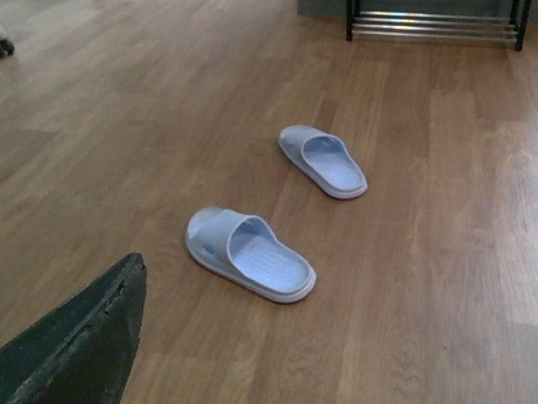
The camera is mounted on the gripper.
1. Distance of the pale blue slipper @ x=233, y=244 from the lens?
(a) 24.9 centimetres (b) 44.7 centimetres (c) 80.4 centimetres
c
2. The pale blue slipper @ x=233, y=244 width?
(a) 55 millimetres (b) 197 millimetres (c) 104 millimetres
c
